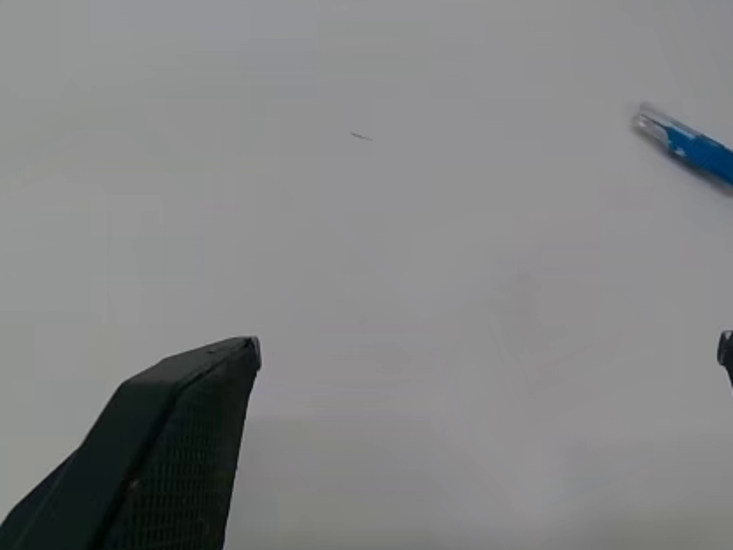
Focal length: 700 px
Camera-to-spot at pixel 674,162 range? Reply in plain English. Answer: In this image, the depth of the spot at pixel 674,162 is roughly 22.3 centimeters.
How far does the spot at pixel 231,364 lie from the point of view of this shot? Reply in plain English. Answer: The spot at pixel 231,364 has a depth from the camera of 9.1 centimeters.
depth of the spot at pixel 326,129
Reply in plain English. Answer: The camera is separated from the spot at pixel 326,129 by 20.8 centimeters.
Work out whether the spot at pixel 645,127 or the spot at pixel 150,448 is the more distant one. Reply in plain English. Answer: When the spot at pixel 645,127 and the spot at pixel 150,448 are compared by camera distance, the farther is the spot at pixel 645,127.
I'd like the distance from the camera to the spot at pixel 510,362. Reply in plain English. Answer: Judging by eye, the spot at pixel 510,362 is 15.6 centimeters from the camera.
